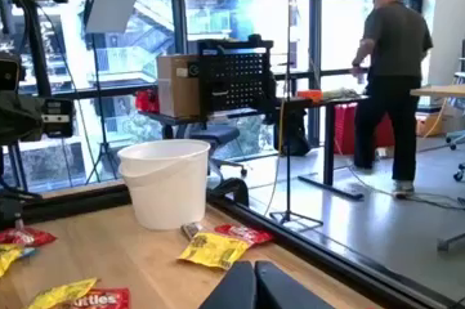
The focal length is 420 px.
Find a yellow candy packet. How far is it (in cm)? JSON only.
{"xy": [214, 251], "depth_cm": 53.9}
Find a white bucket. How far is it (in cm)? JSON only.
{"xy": [162, 169], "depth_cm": 60.0}
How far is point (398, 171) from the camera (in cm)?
337.9
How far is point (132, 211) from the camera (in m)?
0.738
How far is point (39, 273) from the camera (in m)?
0.533
